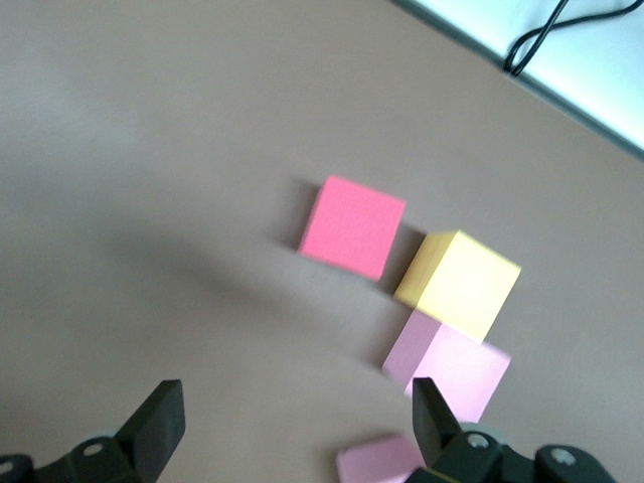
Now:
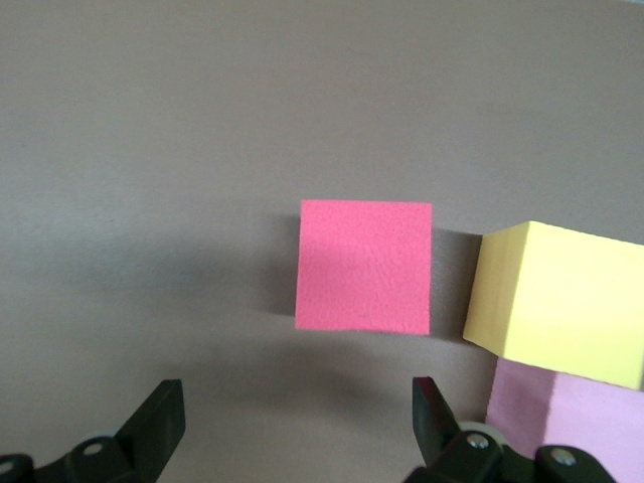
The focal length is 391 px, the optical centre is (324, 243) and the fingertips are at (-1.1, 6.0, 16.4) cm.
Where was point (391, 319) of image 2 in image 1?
[360, 265]
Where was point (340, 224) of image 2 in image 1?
[347, 198]
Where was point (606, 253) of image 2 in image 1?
[492, 262]
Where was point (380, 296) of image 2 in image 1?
[358, 250]
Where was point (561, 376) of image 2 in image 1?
[443, 327]
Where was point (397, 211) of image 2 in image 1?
[385, 201]
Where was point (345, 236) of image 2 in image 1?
[348, 206]
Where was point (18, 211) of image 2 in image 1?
[104, 127]
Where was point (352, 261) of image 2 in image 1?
[348, 223]
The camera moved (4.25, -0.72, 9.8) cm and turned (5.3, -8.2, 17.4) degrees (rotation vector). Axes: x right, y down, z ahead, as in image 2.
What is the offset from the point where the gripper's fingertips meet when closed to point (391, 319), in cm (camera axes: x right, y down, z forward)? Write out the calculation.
Same point in image 1: (360, 265)
Lens distortion: small
Corrected for the turn = (360, 265) rotated by (-5.3, 8.2, -17.4) degrees = (428, 281)
Disparity in y = 281 - 319 = -38 px
Pixels from centre = 281 - 243 = 38 px
Depth = (focal length * move down - pixels from centre * move ahead) / disparity = (391 * (-0.72) - 38 * 9.8) / (-38) = (-281.52 - 372.4) / (-38) = -653.92 / (-38) = 17.2 cm
Right of the camera = (x - centre x) * depth / focal length = (391 - 324) * 17.2 / 391 = 2.9 cm
Down from the camera = (y - centre y) * depth / focal length = (319 - 243) * 17.2 / 391 = 3.3 cm
Offset = (right, down, depth) - fingertips = (2.9, 3.3, 17.2) - (-1.1, 6.0, 16.4) = (4.0, -2.7, 0.8) cm
Is that point where the fingertips would close? no
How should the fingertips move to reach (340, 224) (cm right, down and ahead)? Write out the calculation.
Same point in image 1: (347, 198)
Lens distortion: small
Corrected for the turn = (347, 198) rotated by (-5.3, 8.2, -17.4) degrees = (394, 220)
Disparity in x = 394 - 340 = 54 px
Pixels from centre = 394 - 324 = 70 px
Depth = (focal length * move right - pixels from centre * move ahead) / disparity = (391 * 4.25 - 70 * 9.8) / 54 = (1661.75 - 686) / 54 = 975.75 / 54 = 18.1 cm
Right of the camera = (x - centre x) * depth / focal length = (340 - 324) * 18.1 / 391 = 0.7 cm
Down from the camera = (y - centre y) * depth / focal length = (224 - 243) * 18.1 / 391 = -0.9 cm
Offset = (right, down, depth) - fingertips = (0.7, -0.9, 18.1) - (-1.1, 6.0, 16.4) = (1.8, -6.9, 1.7) cm
Is that point where the fingertips would close? no
